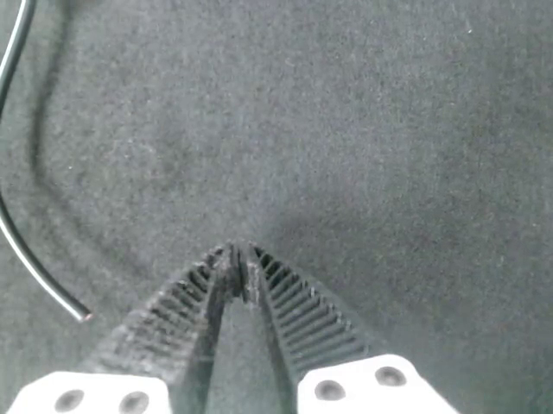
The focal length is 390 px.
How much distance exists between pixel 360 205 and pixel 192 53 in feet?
0.283

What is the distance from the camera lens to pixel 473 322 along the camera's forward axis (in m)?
0.148

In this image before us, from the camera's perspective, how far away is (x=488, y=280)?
0.149 m

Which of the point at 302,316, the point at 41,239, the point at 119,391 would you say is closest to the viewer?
the point at 119,391

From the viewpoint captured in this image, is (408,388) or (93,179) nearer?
(408,388)

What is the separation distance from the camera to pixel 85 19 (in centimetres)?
14.9

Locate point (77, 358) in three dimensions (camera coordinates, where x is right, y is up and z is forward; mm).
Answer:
(-72, -58, 145)

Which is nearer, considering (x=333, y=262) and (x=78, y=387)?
(x=78, y=387)

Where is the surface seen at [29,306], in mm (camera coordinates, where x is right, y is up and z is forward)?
(-89, -39, 145)

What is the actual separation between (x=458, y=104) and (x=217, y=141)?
93mm

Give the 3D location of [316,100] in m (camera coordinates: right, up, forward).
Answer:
(0.017, 0.039, 0.150)

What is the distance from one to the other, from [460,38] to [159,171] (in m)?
0.126

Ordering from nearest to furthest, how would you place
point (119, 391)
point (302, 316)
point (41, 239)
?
1. point (119, 391)
2. point (302, 316)
3. point (41, 239)

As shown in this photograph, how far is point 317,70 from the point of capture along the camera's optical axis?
150mm

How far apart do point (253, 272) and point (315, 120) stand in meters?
0.065

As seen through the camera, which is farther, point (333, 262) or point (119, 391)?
point (333, 262)

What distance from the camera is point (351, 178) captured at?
149mm

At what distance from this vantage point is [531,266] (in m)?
0.149

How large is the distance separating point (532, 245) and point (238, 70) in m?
0.130

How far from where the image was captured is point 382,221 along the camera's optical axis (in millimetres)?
149

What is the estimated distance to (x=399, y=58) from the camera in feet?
0.496

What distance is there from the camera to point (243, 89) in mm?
149

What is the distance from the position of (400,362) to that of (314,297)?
2.8 cm
